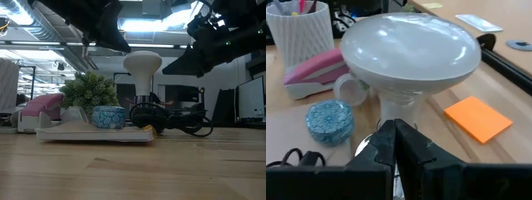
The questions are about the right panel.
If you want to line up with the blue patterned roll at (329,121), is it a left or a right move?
left
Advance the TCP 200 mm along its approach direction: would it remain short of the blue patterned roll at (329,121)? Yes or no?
no
